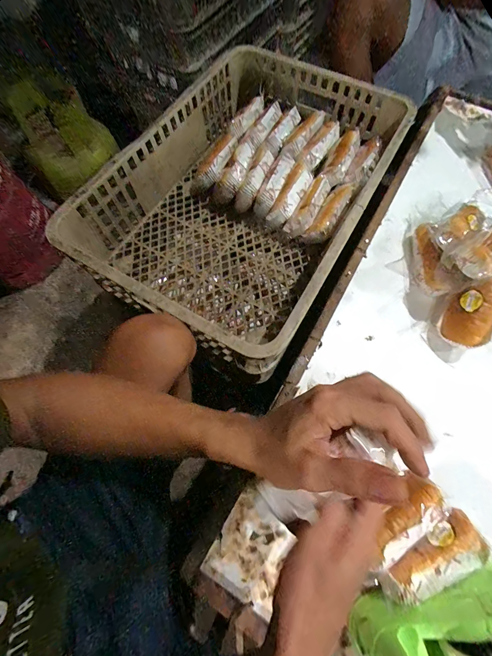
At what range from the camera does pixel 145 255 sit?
0.58 m

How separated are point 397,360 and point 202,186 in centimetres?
53.5

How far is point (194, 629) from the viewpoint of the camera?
345mm

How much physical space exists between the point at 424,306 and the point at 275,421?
425 mm

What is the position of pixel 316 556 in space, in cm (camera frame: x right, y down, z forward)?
(5.3, 17.1, 20.7)

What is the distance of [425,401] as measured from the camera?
0.45 metres

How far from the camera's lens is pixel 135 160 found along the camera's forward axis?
519 millimetres

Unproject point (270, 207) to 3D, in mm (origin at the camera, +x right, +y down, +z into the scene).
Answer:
(49, -243, 557)

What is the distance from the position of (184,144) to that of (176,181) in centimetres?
8.0

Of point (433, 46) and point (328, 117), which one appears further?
point (433, 46)

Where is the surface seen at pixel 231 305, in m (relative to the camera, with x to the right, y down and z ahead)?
(-0.029, -0.045, 0.536)

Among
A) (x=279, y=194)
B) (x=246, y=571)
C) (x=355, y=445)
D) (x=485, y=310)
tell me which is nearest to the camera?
(x=355, y=445)

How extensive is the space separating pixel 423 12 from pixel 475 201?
523 millimetres

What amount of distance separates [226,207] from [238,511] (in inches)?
21.97

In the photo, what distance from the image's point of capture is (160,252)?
57.8 cm

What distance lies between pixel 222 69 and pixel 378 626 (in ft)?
3.18

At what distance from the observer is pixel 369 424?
18.4 cm

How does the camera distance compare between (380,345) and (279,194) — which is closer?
(380,345)

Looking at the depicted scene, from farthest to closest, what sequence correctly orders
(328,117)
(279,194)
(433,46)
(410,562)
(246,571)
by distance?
1. (433,46)
2. (328,117)
3. (279,194)
4. (246,571)
5. (410,562)

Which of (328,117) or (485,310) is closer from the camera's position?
(485,310)

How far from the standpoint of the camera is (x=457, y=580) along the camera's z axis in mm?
322

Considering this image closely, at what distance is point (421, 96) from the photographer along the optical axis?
0.78 meters

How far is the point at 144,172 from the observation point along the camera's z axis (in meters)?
0.56
